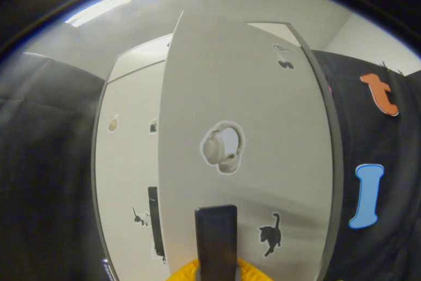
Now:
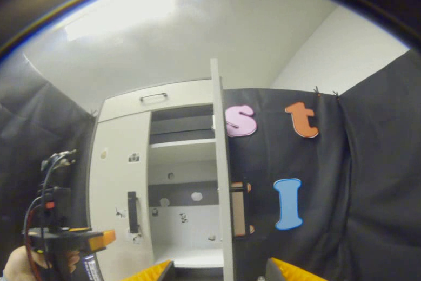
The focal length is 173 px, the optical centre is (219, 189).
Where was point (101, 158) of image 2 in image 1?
[110, 132]
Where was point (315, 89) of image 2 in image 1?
[383, 64]
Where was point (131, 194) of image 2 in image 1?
[152, 191]
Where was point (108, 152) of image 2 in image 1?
[119, 121]
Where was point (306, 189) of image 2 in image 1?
[386, 180]
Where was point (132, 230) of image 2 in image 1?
[157, 249]
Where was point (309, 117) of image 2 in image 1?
[387, 92]
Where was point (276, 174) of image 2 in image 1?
[359, 157]
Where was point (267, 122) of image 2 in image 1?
[344, 90]
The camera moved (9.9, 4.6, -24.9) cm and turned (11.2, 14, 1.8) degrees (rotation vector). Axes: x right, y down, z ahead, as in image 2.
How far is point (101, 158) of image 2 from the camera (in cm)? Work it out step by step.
Match in image 1: (110, 132)
Lens distortion: too large to triangulate
Depth by eye ≈ 54.2 cm
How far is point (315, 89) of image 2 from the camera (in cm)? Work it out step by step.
Match in image 1: (383, 64)
Lens distortion: too large to triangulate
Depth by eye ≈ 98.6 cm
